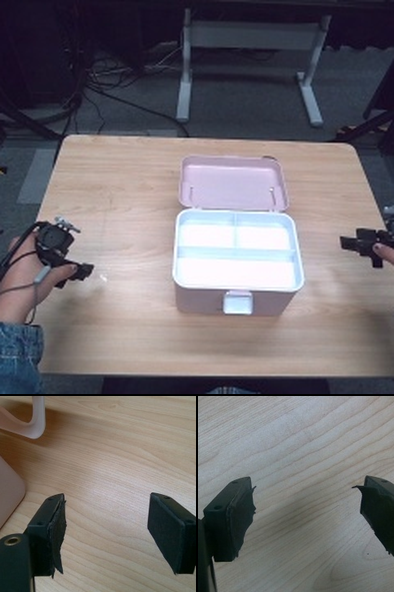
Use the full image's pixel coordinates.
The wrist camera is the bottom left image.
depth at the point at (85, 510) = 20.0 cm
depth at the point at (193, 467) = 20.2 cm
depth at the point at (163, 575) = 15.8 cm
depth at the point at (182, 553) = 7.2 cm
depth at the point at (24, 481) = 23.4 cm
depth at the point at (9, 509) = 20.5 cm
